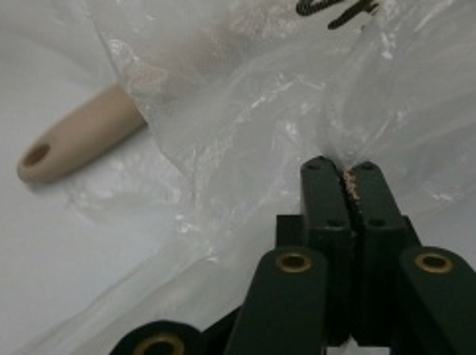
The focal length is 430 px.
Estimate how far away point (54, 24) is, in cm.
23.0
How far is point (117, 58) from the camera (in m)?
0.200
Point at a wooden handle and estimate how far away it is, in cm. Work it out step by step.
Location: (78, 144)
Edges: (20, 178), (133, 103)
Apparent span = sqrt((133 - 20)^2 + (178 - 103)^2) = 136 px
Actual span: about 5.4 cm
Distance from the camera = focal length * actual span / apparent span = 430 * 5.4 / 136 = 17.1 cm
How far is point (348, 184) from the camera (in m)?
0.092
